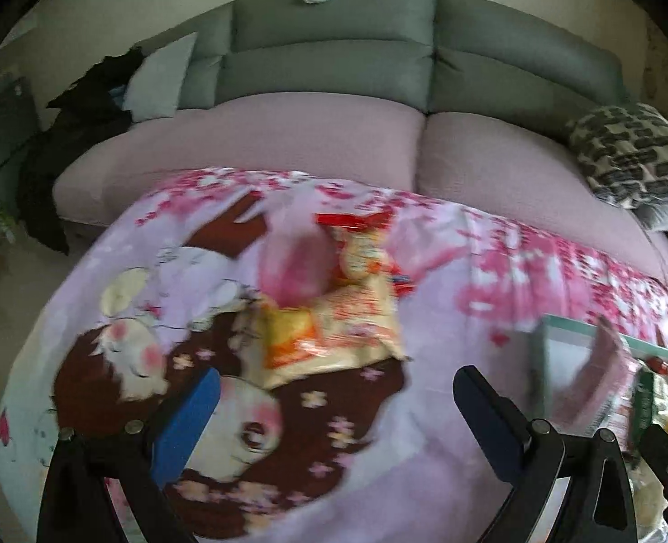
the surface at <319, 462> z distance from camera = 5.5 inches
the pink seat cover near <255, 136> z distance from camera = 19.3 inches
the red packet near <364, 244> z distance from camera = 7.8 inches
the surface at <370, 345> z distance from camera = 6.8 inches
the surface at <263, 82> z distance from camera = 29.8 inches
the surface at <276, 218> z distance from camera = 10.9 inches
